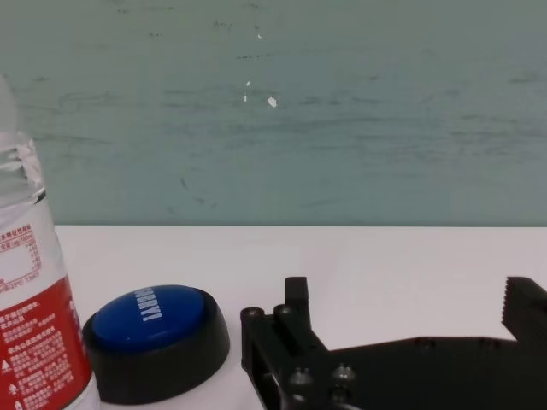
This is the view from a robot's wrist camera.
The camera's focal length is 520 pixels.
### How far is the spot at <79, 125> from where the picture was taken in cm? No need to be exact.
Roughly 55 centimeters from the viewpoint.

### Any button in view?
Yep

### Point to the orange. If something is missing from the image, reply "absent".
absent

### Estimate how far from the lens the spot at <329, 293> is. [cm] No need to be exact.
It's 38 centimeters away.

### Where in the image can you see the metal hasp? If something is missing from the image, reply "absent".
absent

